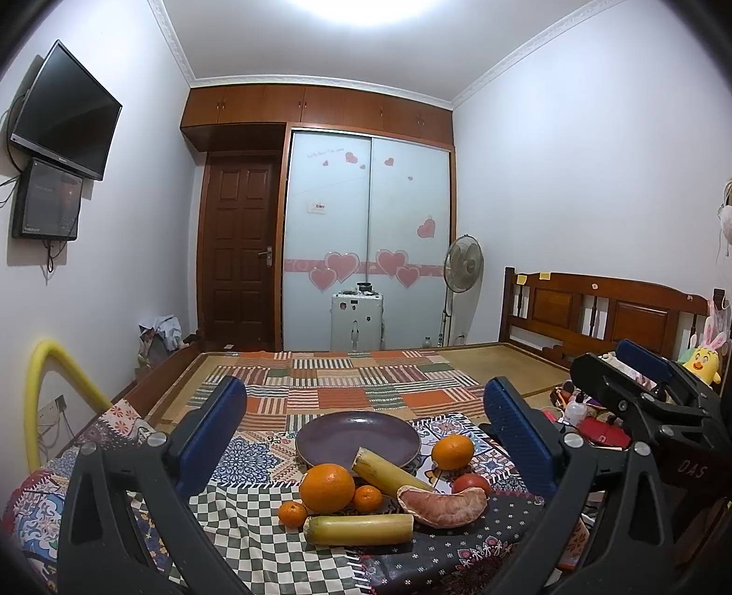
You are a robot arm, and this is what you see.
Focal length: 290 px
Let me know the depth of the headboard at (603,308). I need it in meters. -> 1.07 m
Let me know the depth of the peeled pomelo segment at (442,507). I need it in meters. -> 0.25 m
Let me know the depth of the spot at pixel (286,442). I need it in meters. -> 0.43 m
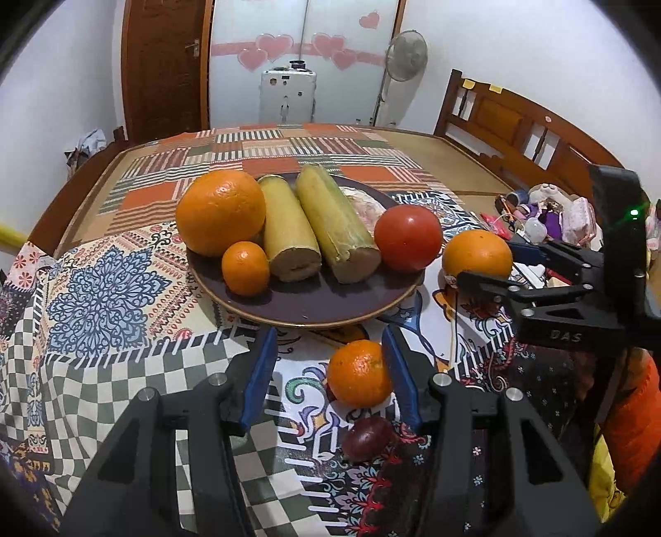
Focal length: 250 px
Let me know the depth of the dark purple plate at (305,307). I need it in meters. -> 0.16 m
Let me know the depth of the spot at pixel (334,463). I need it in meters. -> 0.10 m
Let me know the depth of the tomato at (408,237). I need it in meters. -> 0.15 m
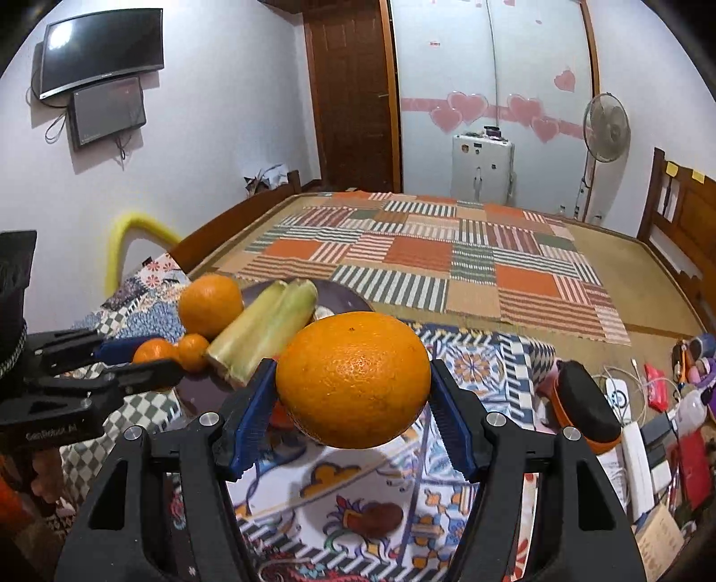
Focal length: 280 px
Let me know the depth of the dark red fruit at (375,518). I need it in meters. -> 0.13 m
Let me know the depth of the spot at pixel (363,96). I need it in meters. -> 2.07 m
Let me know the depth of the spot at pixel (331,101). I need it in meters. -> 2.20 m
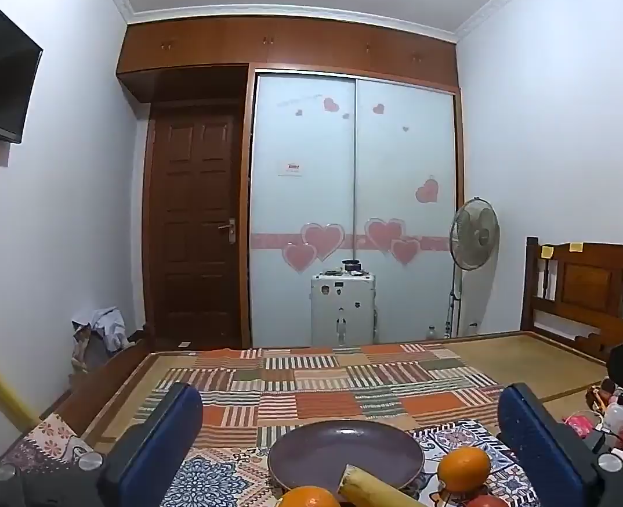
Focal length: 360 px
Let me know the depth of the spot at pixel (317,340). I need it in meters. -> 2.02 m
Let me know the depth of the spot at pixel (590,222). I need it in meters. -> 1.25 m
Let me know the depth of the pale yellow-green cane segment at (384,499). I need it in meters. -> 0.27 m
